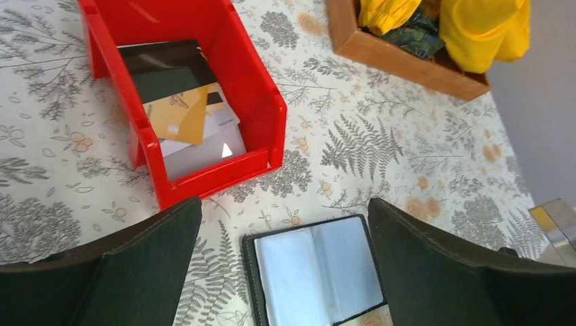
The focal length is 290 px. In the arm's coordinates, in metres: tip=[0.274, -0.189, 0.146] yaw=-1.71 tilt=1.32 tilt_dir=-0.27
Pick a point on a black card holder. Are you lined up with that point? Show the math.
Black card holder: at (248, 247)
Spot straight below the gripper: (214, 241)
Error right in the image ≈ 0.031 m
Error up in the image ≈ -0.005 m
Image right, in the arm's axes = (cos(yaw), sin(yaw)) = (cos(-1.71), sin(-1.71)) = (-0.139, -0.990)
Image up, in the arm's axes = (-sin(yaw), cos(yaw)) = (0.990, -0.139)
Move = error right × image right + error up × image up = 0.031 × (-0.139, -0.990) + (-0.005) × (0.990, -0.139) = (-0.009, -0.030) m
Goal = tip + move = (0.274, -0.189) + (-0.009, -0.030) = (0.265, -0.219) m
Distance to move = √((-0.009)² + (-0.030)²) = 0.031 m
Lined up (within 0.02 m)? 0.031 ≥ 0.02, so no
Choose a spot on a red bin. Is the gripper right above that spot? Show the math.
Red bin: at (136, 22)
Spot straight below the gripper: (214, 241)
Error right in the image ≈ -0.099 m
Error up in the image ≈ 0.173 m
Image right, in the arm's axes = (cos(yaw), sin(yaw)) = (cos(-1.71), sin(-1.71)) = (-0.139, -0.990)
Image up, in the arm's axes = (-sin(yaw), cos(yaw)) = (0.990, -0.139)
Move = error right × image right + error up × image up = -0.099 × (-0.139, -0.990) + 0.173 × (0.990, -0.139) = (0.185, 0.074) m
Goal = tip + move = (0.274, -0.189) + (0.185, 0.074) = (0.459, -0.115) m
Distance to move = √(0.185² + 0.074²) = 0.199 m
Lined up (within 0.02 m)? 0.199 ≥ 0.02, so no
